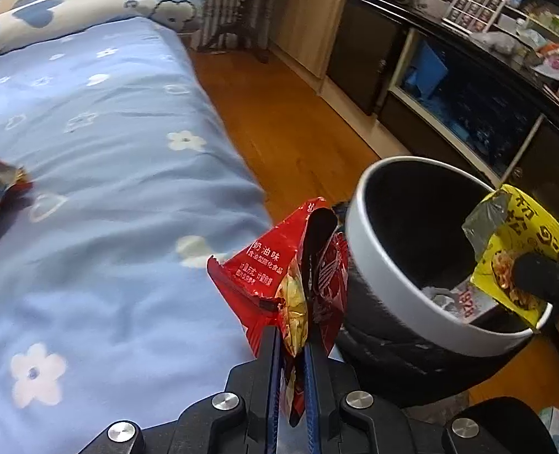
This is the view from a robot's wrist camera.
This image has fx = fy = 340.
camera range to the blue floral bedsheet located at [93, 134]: 31.5 cm.
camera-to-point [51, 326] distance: 16.9 cm.
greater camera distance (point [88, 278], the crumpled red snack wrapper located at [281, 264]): Point [88, 278].
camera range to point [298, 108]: 158.3 cm.
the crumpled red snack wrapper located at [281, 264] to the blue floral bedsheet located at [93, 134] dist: 30.0 cm.
